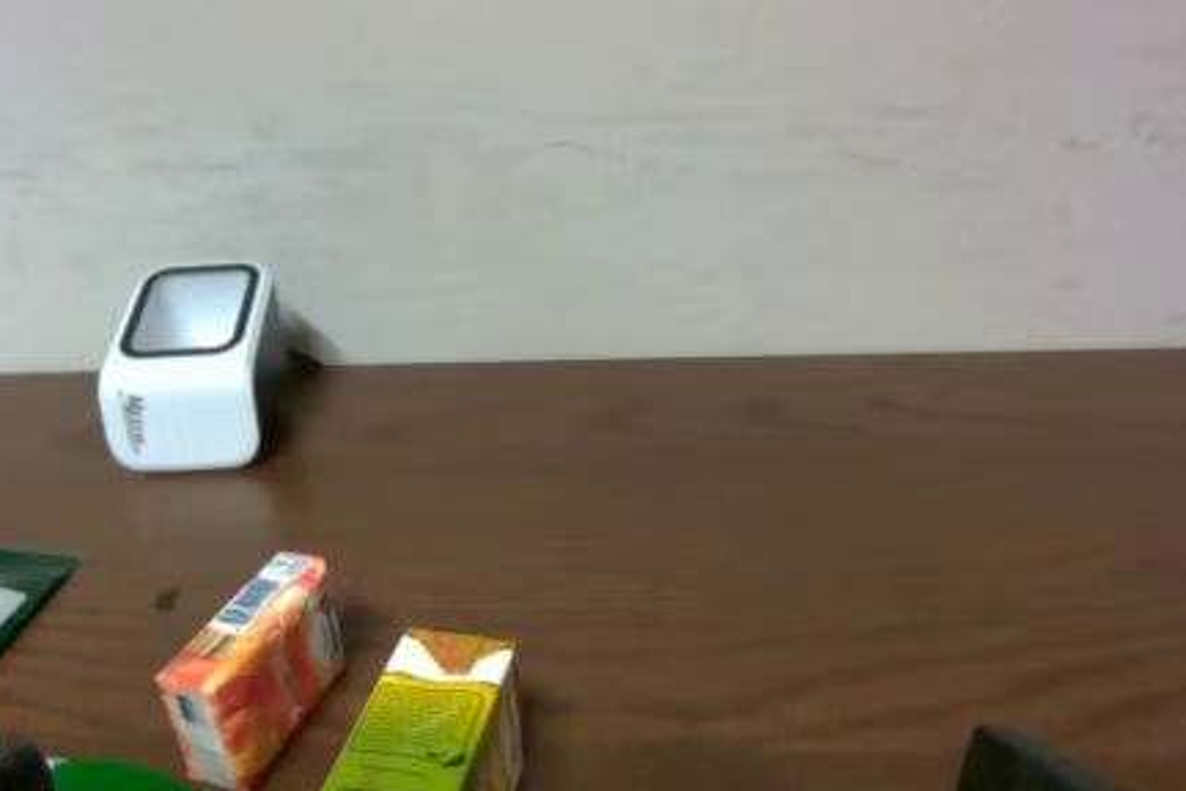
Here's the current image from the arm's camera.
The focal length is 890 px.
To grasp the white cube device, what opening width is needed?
9.9cm.
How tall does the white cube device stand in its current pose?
8.5cm.
